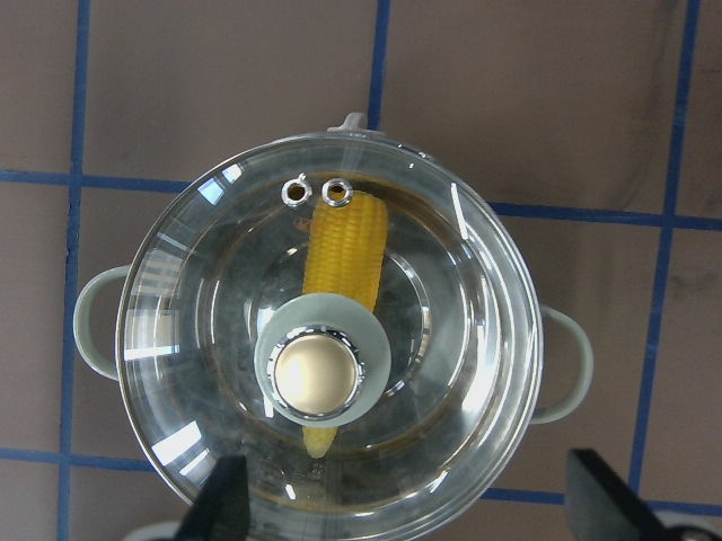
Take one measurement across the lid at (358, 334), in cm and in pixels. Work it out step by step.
Physical size ≈ 24.1 cm
Edges: (117, 337), (539, 333)
Size in pixels = √((539 - 117)² + (337 - 333)²) = 422 px
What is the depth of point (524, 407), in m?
0.30
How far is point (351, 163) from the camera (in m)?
0.30
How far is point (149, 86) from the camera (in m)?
0.42
